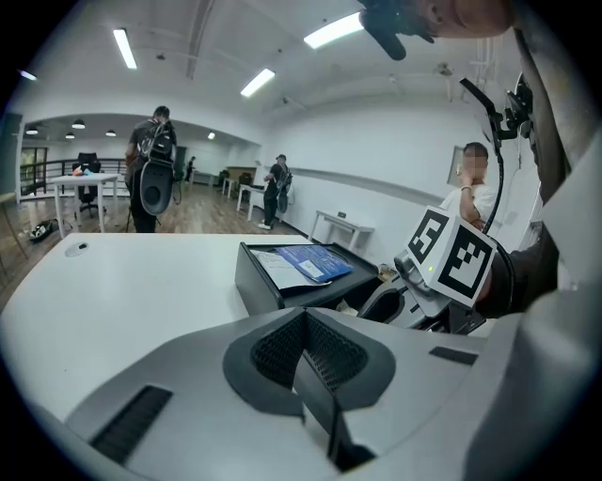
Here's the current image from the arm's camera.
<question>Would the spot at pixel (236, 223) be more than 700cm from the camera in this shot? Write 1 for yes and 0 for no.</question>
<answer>0</answer>
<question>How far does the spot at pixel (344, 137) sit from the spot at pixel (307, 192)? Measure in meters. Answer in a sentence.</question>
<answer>The direct distance between the spot at pixel (307, 192) and the spot at pixel (344, 137) works out to 1.323m.</answer>
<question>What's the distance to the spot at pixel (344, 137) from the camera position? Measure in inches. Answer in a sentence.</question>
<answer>From the viewpoint of this photo, the spot at pixel (344, 137) is 87.4in away.</answer>
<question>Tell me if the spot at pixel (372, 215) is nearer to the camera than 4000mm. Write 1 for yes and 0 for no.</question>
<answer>1</answer>
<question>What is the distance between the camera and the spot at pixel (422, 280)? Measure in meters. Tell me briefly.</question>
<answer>The spot at pixel (422, 280) sits 0.117m from the camera.</answer>
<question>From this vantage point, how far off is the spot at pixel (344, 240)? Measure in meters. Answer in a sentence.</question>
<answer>The camera is separated from the spot at pixel (344, 240) by 2.429m.</answer>
